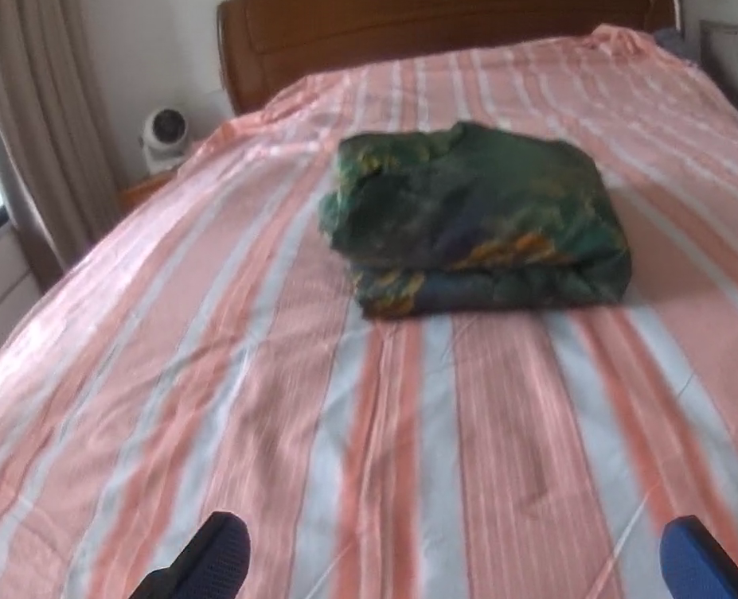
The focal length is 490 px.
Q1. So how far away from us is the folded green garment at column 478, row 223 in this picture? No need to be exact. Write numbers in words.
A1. Forty-three centimetres.

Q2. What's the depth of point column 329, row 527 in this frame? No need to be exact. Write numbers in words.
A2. Thirty centimetres.

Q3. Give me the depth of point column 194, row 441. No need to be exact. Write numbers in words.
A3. Thirty-nine centimetres.

